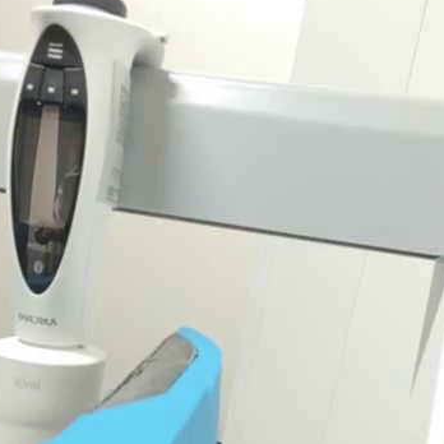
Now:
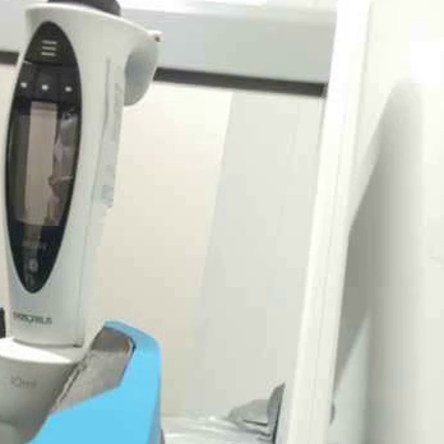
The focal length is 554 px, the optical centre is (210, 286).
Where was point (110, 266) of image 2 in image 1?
[145, 243]
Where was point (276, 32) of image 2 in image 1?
[358, 153]
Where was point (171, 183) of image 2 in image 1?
hidden
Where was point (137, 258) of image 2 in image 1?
[175, 235]
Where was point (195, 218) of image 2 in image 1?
hidden
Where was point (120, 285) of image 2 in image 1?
[156, 265]
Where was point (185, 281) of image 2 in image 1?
[229, 263]
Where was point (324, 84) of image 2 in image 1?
out of view
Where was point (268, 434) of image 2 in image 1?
out of view
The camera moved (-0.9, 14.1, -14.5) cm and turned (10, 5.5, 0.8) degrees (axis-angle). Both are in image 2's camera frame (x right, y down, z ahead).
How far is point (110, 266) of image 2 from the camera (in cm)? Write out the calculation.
In image 1: (145, 243)
Lens distortion: small
Without the rotation = (145, 243) rotated by (-10, -5.5, -0.8) degrees = (90, 341)
Parallax in y = 341 - 266 = 75 px
Pixels from centre = 341 - 286 = 55 px
Depth = (focal length · move down - pixels from centre · move ahead) / parallax = (554 · 14.1 - 55 · (-14.5)) / 75 = (7811.4 - (-797.5)) / 75 = 8608.9 / 75 = 114.8 cm
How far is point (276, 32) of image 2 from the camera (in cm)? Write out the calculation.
In image 1: (358, 153)
Lens distortion: small
Without the rotation = (358, 153) rotated by (-10, -5.5, -0.8) degrees = (298, 252)
Parallax in y = 252 - 32 = 220 px
Pixels from centre = 252 - 286 = -34 px
Depth = (focal length · move down - pixels from centre · move ahead) / parallax = (554 · 14.1 - (-34) · (-14.5)) / 220 = (7811.4 - 493) / 220 = 7318.4 / 220 = 33.3 cm
